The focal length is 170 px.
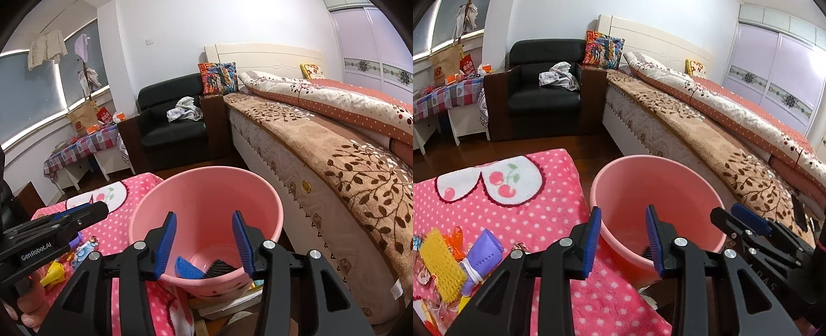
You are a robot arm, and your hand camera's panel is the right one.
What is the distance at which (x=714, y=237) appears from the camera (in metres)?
0.223

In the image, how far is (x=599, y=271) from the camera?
169 mm

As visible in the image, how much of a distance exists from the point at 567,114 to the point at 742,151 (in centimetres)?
111.7

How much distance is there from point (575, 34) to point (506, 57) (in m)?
0.760

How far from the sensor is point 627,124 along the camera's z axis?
3.143 ft

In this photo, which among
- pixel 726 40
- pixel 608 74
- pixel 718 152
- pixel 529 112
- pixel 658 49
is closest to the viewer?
pixel 718 152

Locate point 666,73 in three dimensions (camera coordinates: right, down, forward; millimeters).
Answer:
(326, -652, 999)

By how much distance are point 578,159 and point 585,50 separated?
1022 mm

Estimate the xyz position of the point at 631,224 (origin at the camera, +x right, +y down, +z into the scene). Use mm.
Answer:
(28, 137, 388)

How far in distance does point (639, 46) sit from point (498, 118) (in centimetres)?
156.8

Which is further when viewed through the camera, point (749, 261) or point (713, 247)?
point (713, 247)

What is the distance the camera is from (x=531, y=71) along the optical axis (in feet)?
3.782

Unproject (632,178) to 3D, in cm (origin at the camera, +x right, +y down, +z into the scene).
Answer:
(2.4, 1.9, 32.7)

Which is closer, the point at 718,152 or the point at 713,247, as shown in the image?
the point at 713,247

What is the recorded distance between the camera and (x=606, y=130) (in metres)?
1.363

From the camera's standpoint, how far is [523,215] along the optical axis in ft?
0.692

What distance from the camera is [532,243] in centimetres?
18.4

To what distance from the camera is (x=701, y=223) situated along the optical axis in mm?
284

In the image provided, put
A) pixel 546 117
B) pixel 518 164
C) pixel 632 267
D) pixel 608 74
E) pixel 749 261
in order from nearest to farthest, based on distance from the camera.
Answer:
1. pixel 749 261
2. pixel 632 267
3. pixel 518 164
4. pixel 546 117
5. pixel 608 74

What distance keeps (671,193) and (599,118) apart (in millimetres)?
1072

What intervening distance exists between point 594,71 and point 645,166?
99.4cm

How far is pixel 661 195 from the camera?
35.5cm
